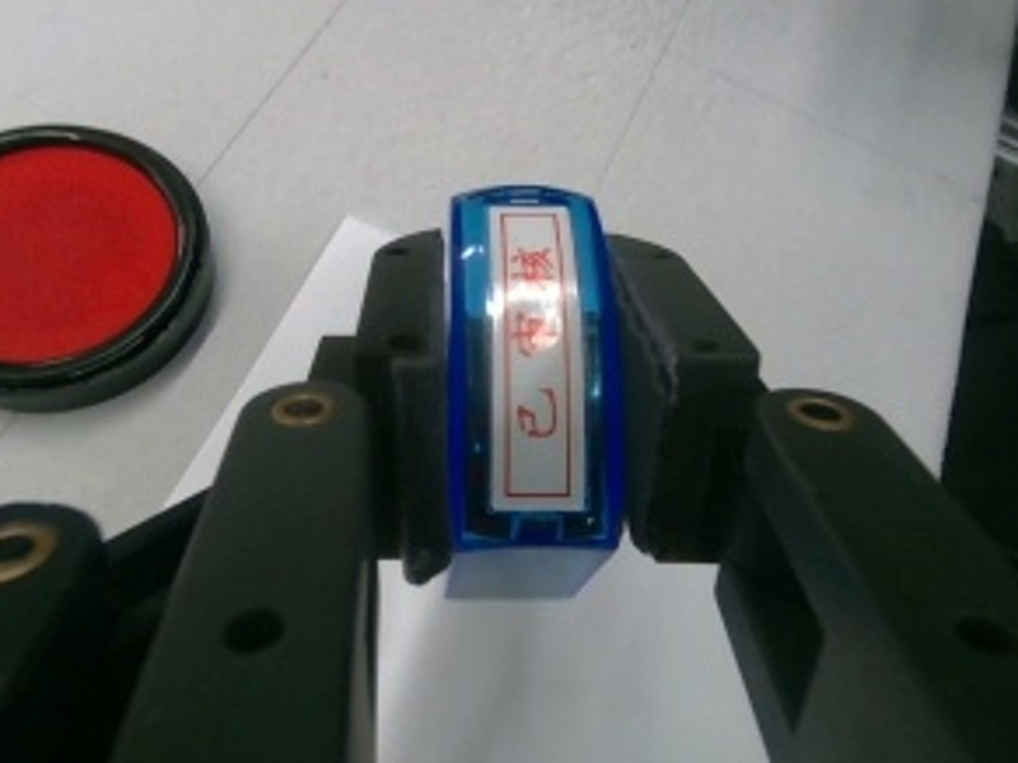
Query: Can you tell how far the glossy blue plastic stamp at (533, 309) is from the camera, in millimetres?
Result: 85 mm.
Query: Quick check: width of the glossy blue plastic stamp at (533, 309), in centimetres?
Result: 2.0 cm.
